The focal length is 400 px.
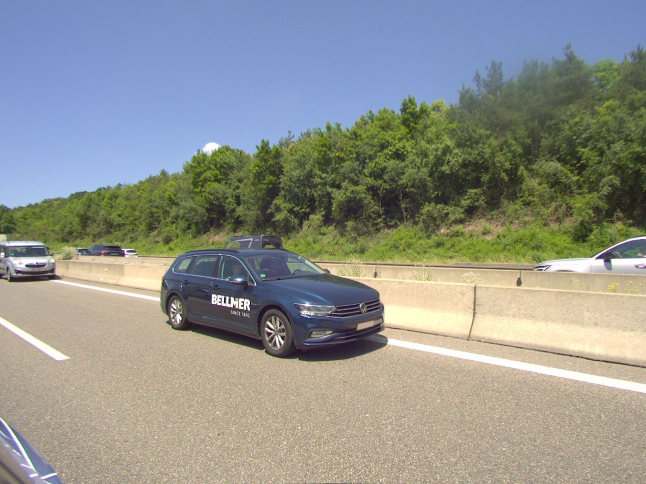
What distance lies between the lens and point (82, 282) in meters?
18.3

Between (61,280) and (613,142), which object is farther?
(613,142)

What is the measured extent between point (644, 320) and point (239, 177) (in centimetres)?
5874

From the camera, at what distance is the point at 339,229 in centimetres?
4964

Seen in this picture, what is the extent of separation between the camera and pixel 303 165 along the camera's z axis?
5482 centimetres

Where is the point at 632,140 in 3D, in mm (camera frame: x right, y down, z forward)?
(22577, -7167, 28603)

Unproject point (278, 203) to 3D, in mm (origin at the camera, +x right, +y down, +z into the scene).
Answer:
(-5855, -5070, 53984)

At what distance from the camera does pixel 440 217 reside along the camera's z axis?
40.4 meters

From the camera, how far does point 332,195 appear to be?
166ft

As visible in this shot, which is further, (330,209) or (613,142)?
(330,209)

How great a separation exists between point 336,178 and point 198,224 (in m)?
28.4

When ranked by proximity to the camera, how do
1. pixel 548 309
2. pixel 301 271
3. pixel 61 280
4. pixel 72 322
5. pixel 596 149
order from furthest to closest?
pixel 596 149 → pixel 61 280 → pixel 72 322 → pixel 301 271 → pixel 548 309

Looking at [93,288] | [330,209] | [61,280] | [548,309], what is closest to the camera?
[548,309]

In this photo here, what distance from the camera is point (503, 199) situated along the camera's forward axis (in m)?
37.1

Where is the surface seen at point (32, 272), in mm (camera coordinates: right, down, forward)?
(-13458, 1354, 19144)

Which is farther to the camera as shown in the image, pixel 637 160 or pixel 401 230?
pixel 401 230

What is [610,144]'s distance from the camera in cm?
2932

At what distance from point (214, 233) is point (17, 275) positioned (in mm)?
49927

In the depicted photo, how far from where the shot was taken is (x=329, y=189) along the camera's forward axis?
48.8 meters

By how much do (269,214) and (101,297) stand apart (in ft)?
149

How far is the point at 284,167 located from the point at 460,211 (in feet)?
91.0

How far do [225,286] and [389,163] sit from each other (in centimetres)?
3721

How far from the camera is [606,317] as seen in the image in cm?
505
